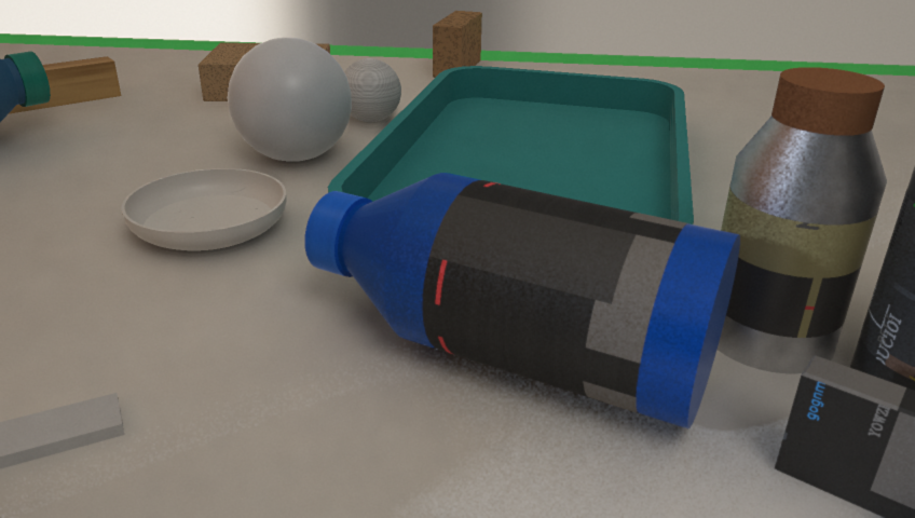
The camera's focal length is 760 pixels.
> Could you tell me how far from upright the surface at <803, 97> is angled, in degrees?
about 0°
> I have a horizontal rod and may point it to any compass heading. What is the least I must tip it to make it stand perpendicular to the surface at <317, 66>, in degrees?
about 43°
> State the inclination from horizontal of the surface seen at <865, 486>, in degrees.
about 90°
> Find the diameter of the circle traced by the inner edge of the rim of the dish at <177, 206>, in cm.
about 7 centimeters
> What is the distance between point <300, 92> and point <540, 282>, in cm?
about 22 centimeters
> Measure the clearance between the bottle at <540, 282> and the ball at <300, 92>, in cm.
about 12 centimeters
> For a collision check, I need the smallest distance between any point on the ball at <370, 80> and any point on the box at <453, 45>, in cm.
about 9 centimeters
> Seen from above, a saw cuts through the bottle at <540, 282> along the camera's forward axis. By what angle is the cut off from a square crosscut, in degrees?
about 27°
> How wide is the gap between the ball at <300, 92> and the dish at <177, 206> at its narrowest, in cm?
about 3 centimeters
